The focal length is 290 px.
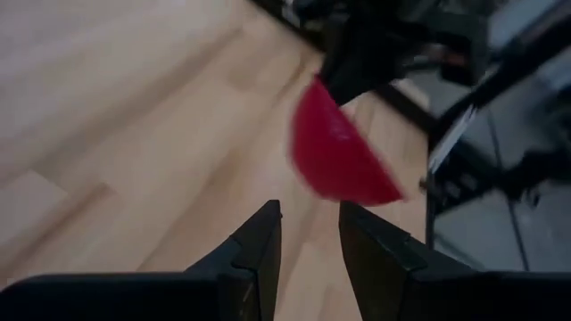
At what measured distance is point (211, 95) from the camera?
418 mm

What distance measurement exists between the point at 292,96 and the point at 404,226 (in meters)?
0.287

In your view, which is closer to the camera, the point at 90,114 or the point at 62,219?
the point at 62,219

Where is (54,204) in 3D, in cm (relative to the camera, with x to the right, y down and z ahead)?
(-20.9, 3.7, 25.7)

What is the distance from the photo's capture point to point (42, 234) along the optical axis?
24.1 centimetres

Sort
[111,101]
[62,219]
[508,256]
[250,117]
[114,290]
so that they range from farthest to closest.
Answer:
[508,256]
[250,117]
[111,101]
[62,219]
[114,290]

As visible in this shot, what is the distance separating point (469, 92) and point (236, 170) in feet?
1.765

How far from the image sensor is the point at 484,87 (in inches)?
23.04

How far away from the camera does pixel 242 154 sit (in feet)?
1.271

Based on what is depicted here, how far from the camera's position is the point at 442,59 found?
0.208 metres

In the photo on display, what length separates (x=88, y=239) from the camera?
0.255 meters

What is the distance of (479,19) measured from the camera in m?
0.175

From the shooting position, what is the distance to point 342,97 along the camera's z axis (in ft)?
0.806

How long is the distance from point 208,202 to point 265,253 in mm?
275

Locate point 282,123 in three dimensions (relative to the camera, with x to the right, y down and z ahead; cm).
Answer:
(-0.8, -6.3, 45.9)

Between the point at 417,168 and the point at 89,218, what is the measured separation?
0.542m

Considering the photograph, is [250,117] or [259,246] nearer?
[259,246]
